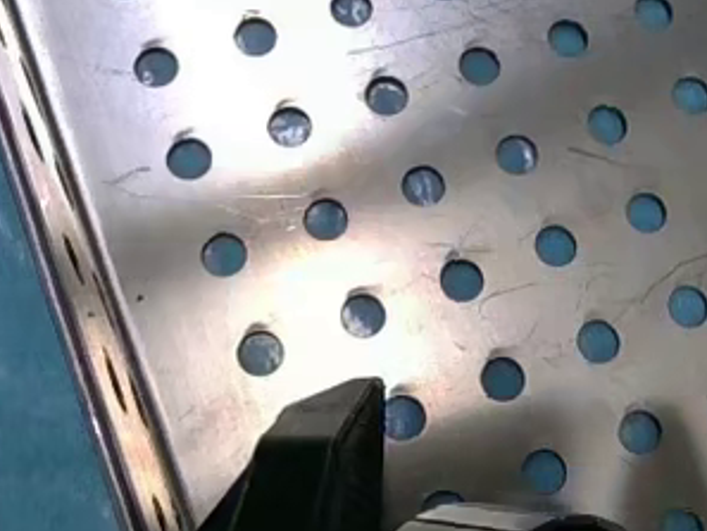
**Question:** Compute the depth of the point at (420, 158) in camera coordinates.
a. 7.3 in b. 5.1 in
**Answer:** b

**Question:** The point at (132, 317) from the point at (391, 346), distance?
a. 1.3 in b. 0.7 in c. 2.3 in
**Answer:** a

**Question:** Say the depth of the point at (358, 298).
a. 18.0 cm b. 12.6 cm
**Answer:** b

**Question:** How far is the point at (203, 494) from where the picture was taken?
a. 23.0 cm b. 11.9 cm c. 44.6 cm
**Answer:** b

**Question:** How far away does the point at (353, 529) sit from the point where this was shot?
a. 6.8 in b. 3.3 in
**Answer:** b

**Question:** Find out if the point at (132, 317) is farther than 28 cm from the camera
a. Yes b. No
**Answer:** b

